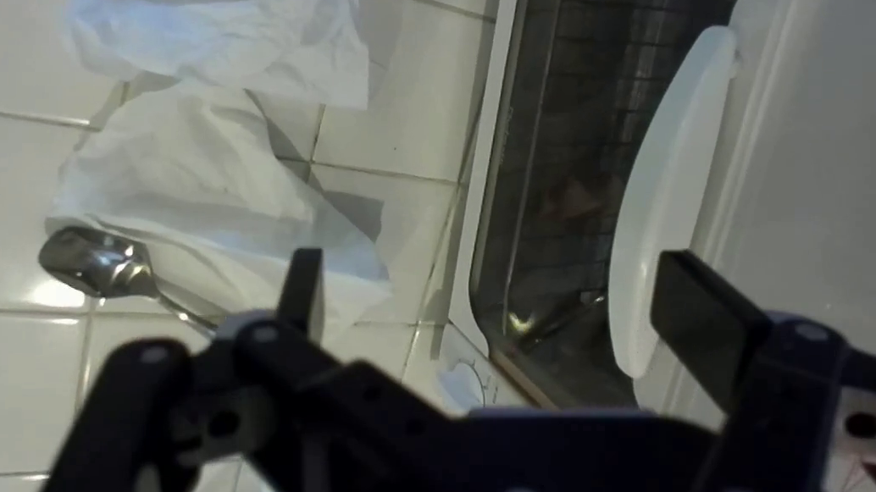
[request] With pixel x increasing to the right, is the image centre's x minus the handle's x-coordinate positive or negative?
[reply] negative
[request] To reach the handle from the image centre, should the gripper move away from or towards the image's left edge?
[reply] away from
